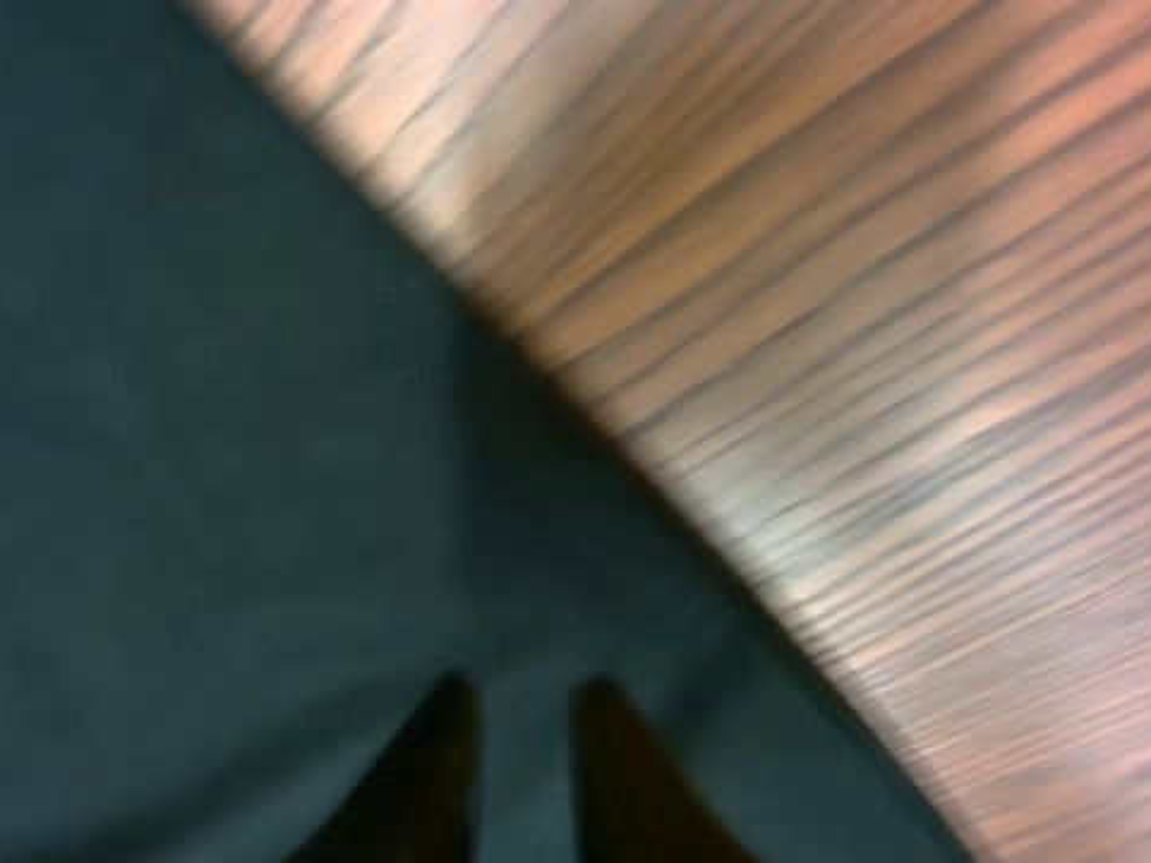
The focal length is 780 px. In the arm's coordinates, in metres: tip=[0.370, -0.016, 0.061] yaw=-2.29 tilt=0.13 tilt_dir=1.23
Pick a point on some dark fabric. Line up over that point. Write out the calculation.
Dark fabric: at (181, 490)
Spot straight below the gripper: (566, 448)
Error right in the picture ~ -0.086 m
Error up in the picture ~ -0.018 m
Picture right, in the arm's axes = (cos(yaw), sin(yaw)) = (cos(-2.29), sin(-2.29)) = (-0.659, -0.752)
Picture up, in the arm's axes = (-sin(yaw), cos(yaw)) = (0.752, -0.659)
Move = error right * picture right + error up * picture up = -0.086 * (-0.659, -0.752) + (-0.018) * (0.752, -0.659) = (0.043, 0.077) m
Goal = tip + move = (0.370, -0.016) + (0.043, 0.077) = (0.413, 0.061) m
Length of the move = sqrt(0.043**2 + 0.077**2) = 0.088 m
Lined up already (within 0.02 m)? 0.088 >= 0.02, so no
